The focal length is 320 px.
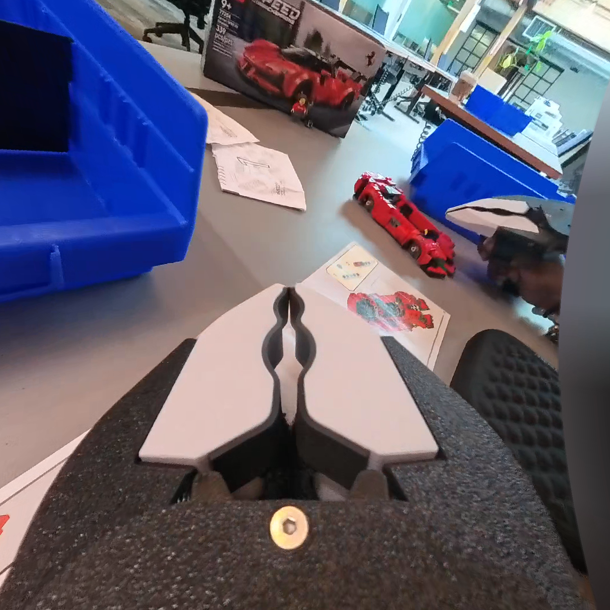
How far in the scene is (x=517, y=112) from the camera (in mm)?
1627

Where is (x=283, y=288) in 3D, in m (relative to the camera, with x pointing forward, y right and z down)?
(0.121, -0.009, -0.006)

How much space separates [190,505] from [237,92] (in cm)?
62.1

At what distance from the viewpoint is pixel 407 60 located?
12.078 ft

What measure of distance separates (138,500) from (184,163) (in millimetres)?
148

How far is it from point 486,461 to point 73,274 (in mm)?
167

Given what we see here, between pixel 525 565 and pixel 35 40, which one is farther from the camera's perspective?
pixel 35 40

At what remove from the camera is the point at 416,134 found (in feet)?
15.83

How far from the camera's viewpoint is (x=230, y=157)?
34.7 centimetres

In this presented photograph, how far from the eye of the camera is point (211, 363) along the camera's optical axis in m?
0.09

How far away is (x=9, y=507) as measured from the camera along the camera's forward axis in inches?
4.06

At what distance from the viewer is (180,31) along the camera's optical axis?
8.635 feet

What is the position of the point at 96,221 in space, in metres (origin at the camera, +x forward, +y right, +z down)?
(0.139, -0.095, -0.038)

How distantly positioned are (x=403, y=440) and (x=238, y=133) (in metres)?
0.41

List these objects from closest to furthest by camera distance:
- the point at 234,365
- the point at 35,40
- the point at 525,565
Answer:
the point at 525,565 → the point at 234,365 → the point at 35,40

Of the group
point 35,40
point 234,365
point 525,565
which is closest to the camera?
point 525,565

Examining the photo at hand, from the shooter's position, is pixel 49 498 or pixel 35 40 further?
pixel 35 40

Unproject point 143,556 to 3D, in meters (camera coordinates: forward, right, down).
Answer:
(0.045, -0.024, 0.037)

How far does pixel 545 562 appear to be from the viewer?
1.99 inches

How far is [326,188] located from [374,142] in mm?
364

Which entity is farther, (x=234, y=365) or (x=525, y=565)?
(x=234, y=365)

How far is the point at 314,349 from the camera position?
92 millimetres

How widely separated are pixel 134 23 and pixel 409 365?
405.1 cm
